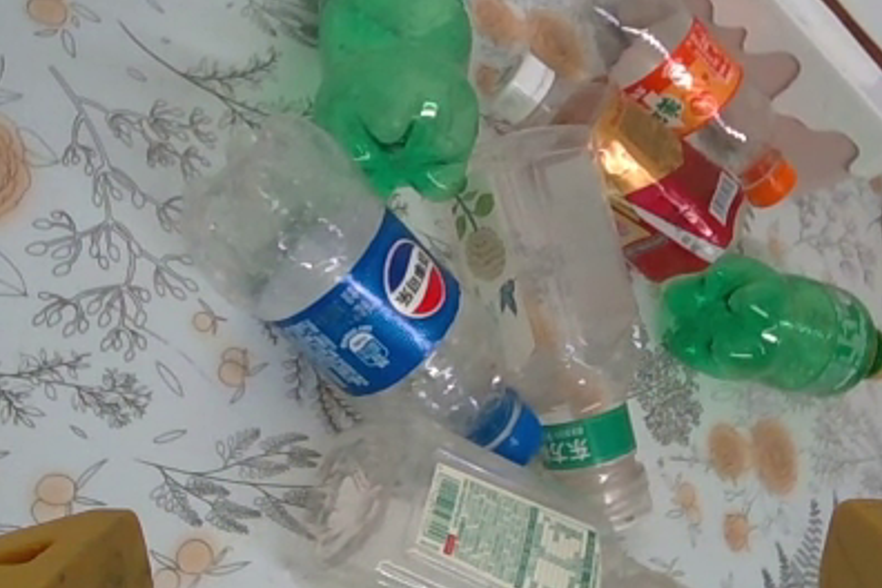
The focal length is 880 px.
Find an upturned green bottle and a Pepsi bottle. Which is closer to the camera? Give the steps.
Upturned green bottle: at (395, 45), depth ~ 32.1 cm
Pepsi bottle: at (361, 295), depth ~ 27.9 cm
Comparison: 27.9 < 32.1
Answer: Pepsi bottle
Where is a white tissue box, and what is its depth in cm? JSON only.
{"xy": [811, 1], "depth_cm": 47.9}
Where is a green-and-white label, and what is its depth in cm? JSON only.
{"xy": [497, 546], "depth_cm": 27.7}
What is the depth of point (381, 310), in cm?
28.2
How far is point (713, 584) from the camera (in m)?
0.415
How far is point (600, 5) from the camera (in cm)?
46.5
